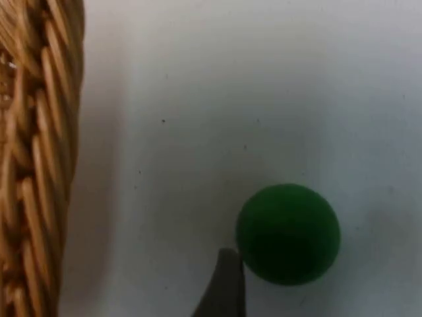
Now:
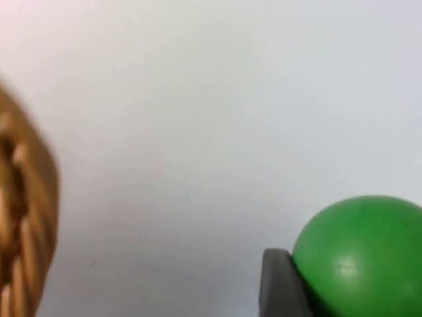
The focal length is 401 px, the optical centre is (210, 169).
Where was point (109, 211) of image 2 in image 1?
[165, 80]
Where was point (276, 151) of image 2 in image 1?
out of view
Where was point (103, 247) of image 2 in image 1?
[168, 116]
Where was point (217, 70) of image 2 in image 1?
out of view
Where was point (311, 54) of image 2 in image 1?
out of view
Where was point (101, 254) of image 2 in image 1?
[168, 122]
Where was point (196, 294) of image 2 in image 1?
[266, 142]
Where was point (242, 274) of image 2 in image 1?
[310, 113]
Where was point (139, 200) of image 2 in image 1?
[191, 63]
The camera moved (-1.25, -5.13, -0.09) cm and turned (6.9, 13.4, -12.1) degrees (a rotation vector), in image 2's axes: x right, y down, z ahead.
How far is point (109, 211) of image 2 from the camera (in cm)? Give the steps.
In image 1: (165, 80)
Lens distortion: small
Without the rotation = (165, 80) rotated by (-6.9, -13.4, 12.1) degrees = (84, 109)
Disparity in y = 109 - 211 = -102 px
Pixels from centre = 109 - 169 = -60 px
Depth = (focal length * move down - pixels from centre * move ahead) / disparity = (401 * (-5.13) - (-60) * (-0.09)) / (-102) = (-2057.13 - 5.4) / (-102) = -2062.53 / (-102) = 20.2 cm
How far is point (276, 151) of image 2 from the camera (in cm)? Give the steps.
In image 1: out of view, so can't triangulate
Depth by eye ~ 21.7 cm
